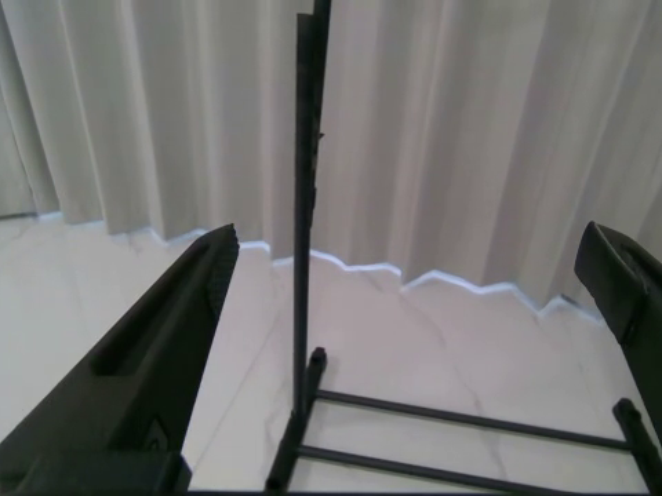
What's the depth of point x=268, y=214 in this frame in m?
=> 1.39 meters
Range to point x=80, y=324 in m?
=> 1.12 meters
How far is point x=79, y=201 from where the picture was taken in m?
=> 1.50 meters
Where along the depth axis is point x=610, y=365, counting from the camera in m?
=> 1.09 meters
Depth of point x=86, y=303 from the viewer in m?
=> 1.18 meters
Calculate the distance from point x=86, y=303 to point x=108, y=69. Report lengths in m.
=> 0.65 meters
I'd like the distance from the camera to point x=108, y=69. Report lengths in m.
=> 1.29 meters
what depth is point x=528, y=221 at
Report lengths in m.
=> 1.24 meters
